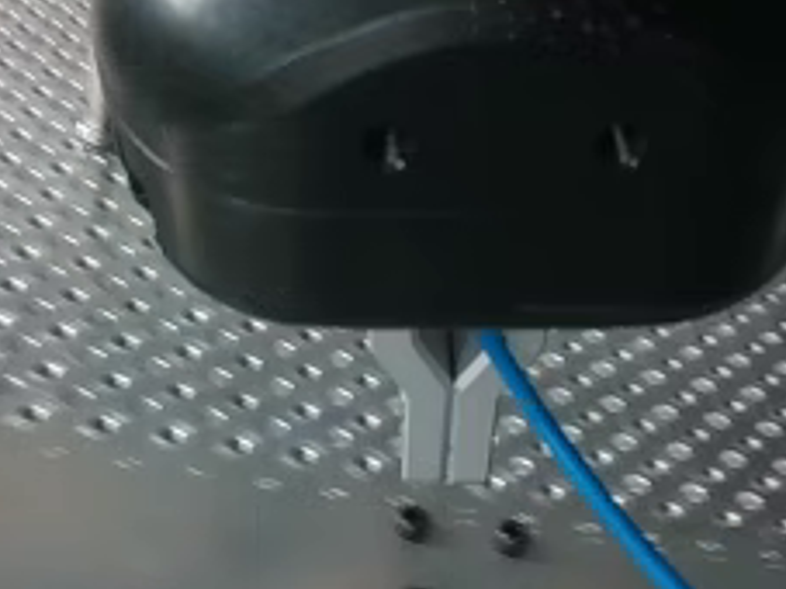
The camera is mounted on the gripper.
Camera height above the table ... 0.217 m.
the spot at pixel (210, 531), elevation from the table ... 0.000 m.
